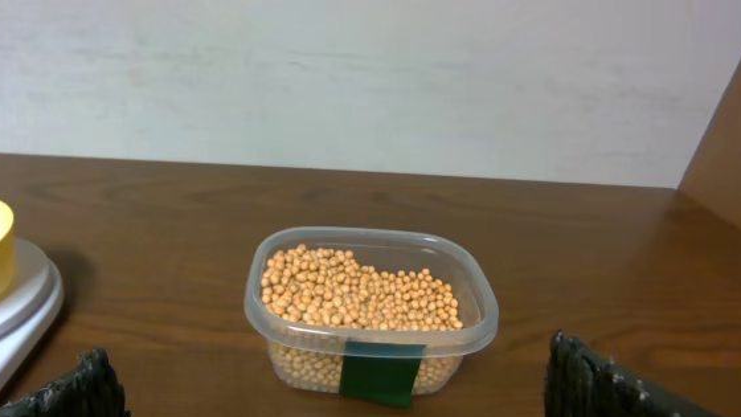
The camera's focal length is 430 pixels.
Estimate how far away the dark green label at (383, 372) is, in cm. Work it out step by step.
True size: about 4.7 cm
Edges: (343, 366), (415, 377)
Size in pixels = sqrt((415 - 343)^2 + (377 - 366)^2) = 73 px
Depth = focal length * true size / size in pixels = 430 * 4.7 / 73 = 27.7 cm
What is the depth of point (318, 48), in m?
0.541
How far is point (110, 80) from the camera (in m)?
0.553
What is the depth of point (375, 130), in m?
0.598
